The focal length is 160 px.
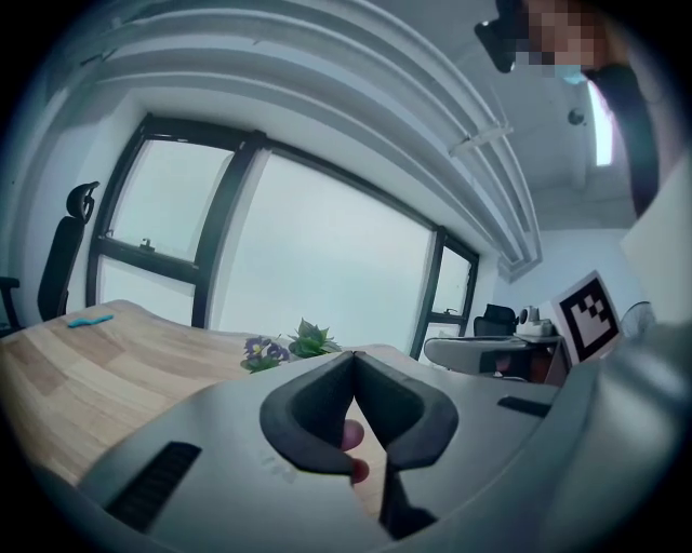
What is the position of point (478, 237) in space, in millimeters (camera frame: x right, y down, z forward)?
(1303, -376, 1378)

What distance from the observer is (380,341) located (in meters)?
1.304

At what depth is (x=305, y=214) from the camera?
99.6 centimetres

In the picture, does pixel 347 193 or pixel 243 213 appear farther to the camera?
pixel 347 193

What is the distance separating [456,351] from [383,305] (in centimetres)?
119.3

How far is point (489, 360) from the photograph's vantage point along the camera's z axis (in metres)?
0.103

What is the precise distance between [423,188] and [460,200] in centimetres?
50.7

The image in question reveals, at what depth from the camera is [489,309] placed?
128.1 centimetres

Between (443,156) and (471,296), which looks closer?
(443,156)

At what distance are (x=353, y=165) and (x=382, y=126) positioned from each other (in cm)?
31.4

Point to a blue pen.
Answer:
(89, 319)

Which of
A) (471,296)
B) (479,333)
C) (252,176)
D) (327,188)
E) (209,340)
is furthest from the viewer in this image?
(471,296)

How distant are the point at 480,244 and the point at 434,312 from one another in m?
0.947

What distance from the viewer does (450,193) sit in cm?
112.7

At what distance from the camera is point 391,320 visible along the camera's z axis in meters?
1.342

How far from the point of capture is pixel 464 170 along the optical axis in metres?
0.926

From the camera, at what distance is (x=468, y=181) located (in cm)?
102.2

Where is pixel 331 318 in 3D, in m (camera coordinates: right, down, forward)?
(-0.127, 0.308, 1.109)
